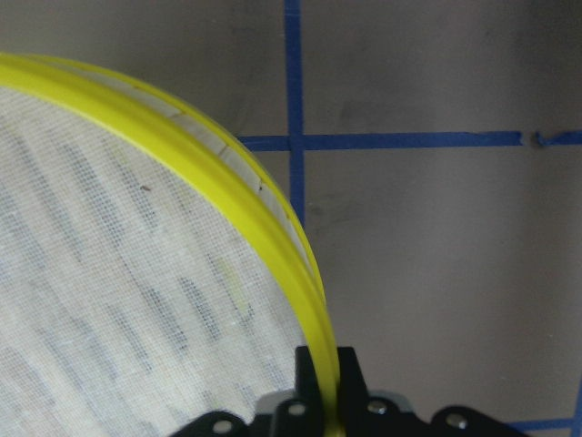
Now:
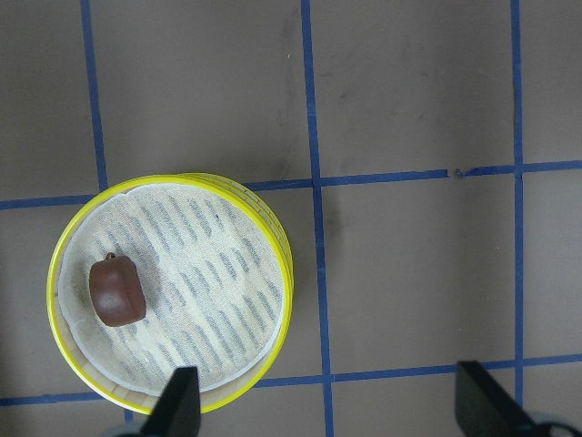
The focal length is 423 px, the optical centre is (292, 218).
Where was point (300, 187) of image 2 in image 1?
[268, 149]
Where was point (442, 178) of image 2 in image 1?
[510, 146]
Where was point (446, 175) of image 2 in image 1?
[517, 141]
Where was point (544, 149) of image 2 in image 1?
out of view
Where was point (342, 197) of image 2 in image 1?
[340, 170]
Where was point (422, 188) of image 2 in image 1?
[475, 160]
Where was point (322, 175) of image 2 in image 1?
[307, 130]
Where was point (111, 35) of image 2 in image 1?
out of view
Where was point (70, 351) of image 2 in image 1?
out of view
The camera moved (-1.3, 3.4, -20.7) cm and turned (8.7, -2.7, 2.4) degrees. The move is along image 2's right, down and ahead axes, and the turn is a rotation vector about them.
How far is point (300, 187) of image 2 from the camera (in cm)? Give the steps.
Match in image 1: (268, 149)
Lens distortion: small
Corrected for the turn = (268, 149) rotated by (-8.7, 2.7, -2.4) degrees = (287, 215)
Parallax in y = 215 - 187 = 28 px
Pixels from centre = 215 - 218 = -3 px
Depth = (focal length · move down - pixels from centre · move ahead) / parallax = (423 · 3.4 - (-3) · (-20.7)) / 28 = (1438.2 - 62.1) / 28 = 1376.1 / 28 = 49.1 cm
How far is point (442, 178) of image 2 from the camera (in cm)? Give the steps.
Match in image 1: (510, 146)
Lens distortion: small
Corrected for the turn = (510, 146) rotated by (-8.7, 2.7, -2.4) degrees = (530, 200)
Parallax in x = 530 - 442 = 88 px
Pixels from centre = 530 - 292 = 238 px
Depth = (focal length · move right - pixels from centre · move ahead) / parallax = (423 · (-1.3) - 238 · (-20.7)) / 88 = (-549.9 - (-4926.6)) / 88 = 4376.7 / 88 = 49.7 cm
